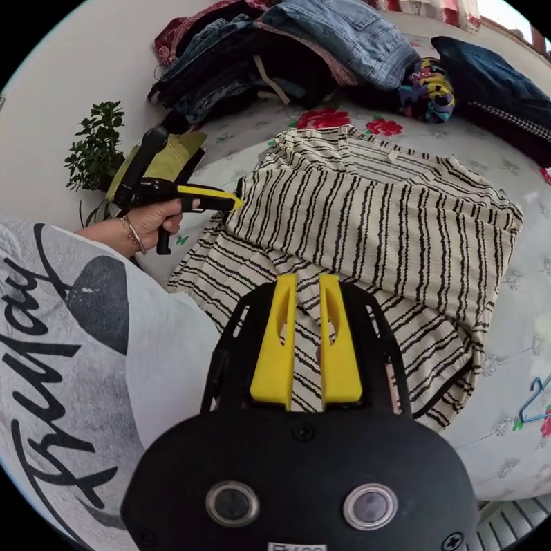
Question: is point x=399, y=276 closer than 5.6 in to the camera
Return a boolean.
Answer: False

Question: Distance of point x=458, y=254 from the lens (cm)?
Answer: 16.9 cm

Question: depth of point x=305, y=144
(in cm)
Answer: 34.0 cm

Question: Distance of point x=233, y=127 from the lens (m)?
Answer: 0.511 m

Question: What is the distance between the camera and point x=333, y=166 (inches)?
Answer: 11.8 in

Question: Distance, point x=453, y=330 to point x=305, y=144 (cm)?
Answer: 40.3 cm

